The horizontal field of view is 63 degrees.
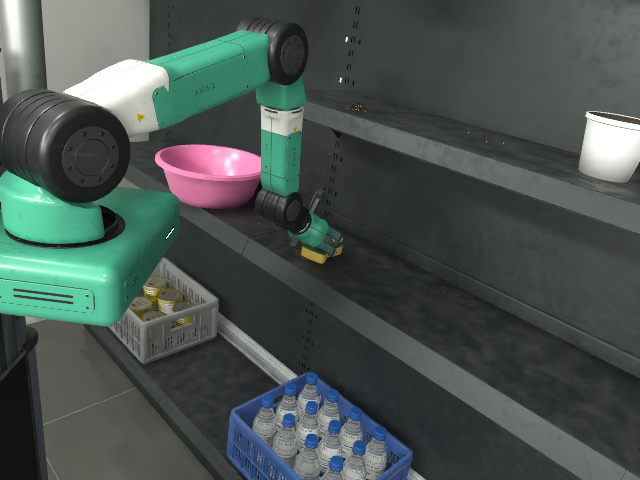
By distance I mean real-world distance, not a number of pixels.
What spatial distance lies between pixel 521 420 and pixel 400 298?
360 millimetres

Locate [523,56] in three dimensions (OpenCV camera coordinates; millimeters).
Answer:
(395, -356, 1012)

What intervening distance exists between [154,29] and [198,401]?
4.471ft

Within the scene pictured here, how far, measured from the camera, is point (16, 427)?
0.816m

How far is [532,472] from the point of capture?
1172 mm

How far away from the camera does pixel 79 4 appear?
179.6 cm

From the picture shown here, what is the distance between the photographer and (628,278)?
0.954 m

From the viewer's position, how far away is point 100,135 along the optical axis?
1.969 feet

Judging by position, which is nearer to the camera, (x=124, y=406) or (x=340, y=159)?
(x=340, y=159)

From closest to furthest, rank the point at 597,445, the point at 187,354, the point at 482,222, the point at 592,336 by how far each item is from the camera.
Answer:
1. the point at 597,445
2. the point at 592,336
3. the point at 482,222
4. the point at 187,354

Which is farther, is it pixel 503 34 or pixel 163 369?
pixel 163 369

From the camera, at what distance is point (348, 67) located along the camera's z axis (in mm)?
1330

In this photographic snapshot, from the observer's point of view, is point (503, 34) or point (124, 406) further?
point (124, 406)

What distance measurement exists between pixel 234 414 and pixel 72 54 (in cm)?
137.0

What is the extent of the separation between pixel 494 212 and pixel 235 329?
44.88 inches

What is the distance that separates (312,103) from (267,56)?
275 mm

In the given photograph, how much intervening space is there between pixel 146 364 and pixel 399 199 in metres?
1.056

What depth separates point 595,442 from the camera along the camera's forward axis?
2.610ft

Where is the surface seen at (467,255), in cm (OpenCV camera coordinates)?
(33.5, 3.5, 118.6)

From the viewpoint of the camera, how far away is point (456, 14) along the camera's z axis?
1095mm

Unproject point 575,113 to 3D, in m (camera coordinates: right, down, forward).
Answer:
(0.473, -0.234, 0.965)

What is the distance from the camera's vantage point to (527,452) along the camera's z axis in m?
1.172

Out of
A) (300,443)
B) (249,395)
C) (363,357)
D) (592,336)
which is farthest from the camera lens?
(249,395)
